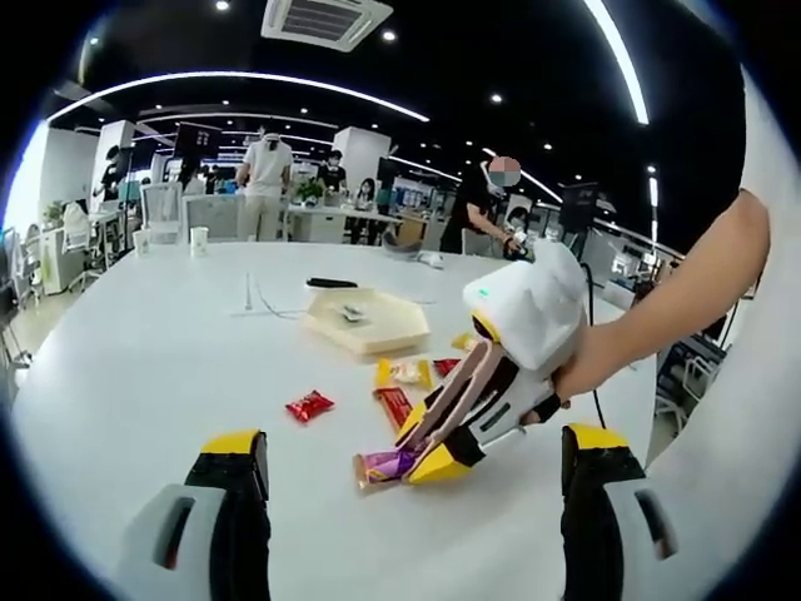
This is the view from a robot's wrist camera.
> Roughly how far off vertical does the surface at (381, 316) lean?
About 88 degrees
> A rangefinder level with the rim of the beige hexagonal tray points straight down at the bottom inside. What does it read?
About 2.4 centimetres
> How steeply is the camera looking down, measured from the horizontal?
About 20 degrees
